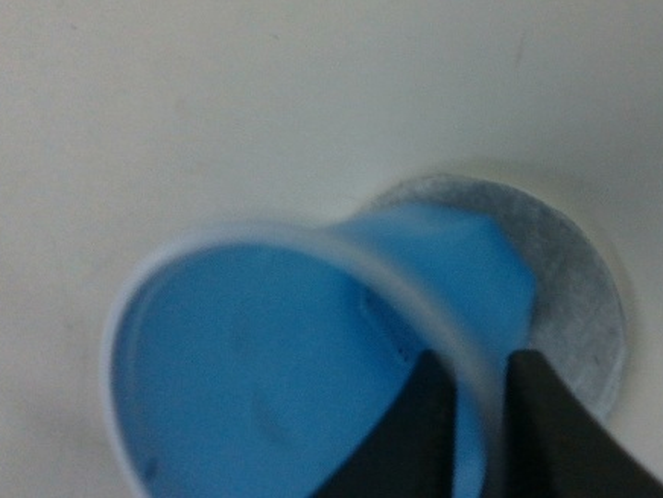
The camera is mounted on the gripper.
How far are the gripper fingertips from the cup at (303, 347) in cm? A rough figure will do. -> 6
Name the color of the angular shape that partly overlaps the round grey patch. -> Blue
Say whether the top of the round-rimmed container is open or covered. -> The container's top is open.
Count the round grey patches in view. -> One round grey patch
